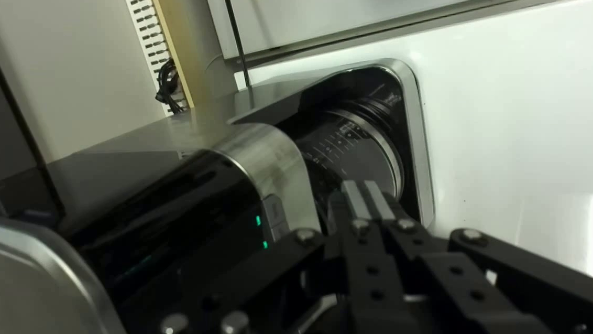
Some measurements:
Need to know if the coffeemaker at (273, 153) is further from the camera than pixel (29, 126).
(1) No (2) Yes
(1) No

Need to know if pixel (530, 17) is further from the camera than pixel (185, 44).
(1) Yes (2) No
(2) No

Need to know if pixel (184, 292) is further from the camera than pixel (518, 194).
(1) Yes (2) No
(2) No

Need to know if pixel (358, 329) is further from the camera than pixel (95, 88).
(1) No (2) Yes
(1) No

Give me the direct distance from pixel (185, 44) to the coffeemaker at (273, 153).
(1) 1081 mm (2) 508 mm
(2) 508 mm

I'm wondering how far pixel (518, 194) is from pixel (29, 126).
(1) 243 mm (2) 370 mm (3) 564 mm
(3) 564 mm

